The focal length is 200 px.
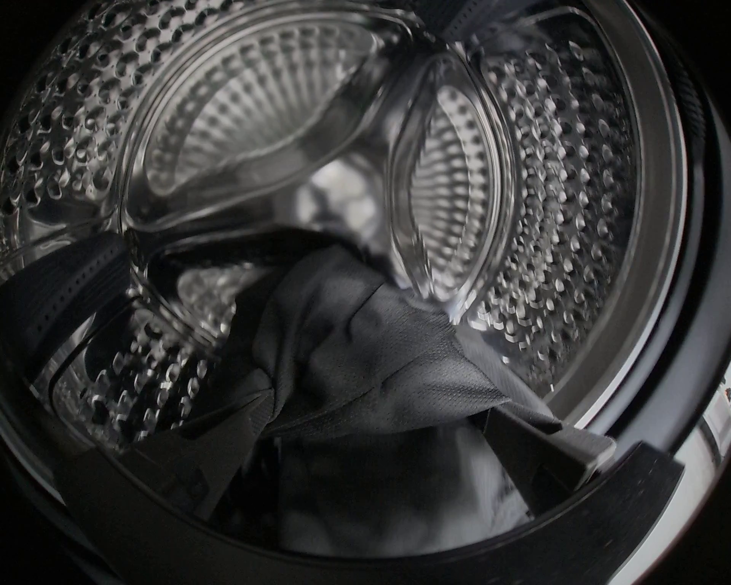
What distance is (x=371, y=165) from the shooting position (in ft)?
0.54

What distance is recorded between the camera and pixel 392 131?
0.16 m

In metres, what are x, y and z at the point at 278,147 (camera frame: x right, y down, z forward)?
(-0.076, -0.128, 0.143)

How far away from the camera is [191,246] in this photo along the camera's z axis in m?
0.16

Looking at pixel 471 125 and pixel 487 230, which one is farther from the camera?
pixel 487 230

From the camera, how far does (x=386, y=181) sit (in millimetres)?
173

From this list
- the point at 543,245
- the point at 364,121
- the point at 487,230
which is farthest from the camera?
the point at 487,230

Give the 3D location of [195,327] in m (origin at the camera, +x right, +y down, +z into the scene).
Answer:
(-0.216, 0.045, 0.206)

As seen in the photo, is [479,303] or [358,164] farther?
[479,303]

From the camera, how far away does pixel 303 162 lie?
0.15 metres

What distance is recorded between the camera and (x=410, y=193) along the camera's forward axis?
0.616ft

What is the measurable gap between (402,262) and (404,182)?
84 millimetres

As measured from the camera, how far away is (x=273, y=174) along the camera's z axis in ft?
0.49

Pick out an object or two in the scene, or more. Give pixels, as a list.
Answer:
- perforated steel drum (578, 228)

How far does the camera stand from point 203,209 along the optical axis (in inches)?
5.98

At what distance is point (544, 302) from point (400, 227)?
198 millimetres

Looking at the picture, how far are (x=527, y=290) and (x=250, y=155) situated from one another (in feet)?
1.13

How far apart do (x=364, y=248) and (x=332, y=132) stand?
0.376 feet
